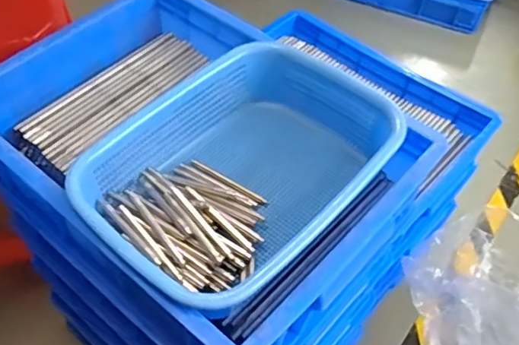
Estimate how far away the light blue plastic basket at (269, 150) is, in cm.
52.5
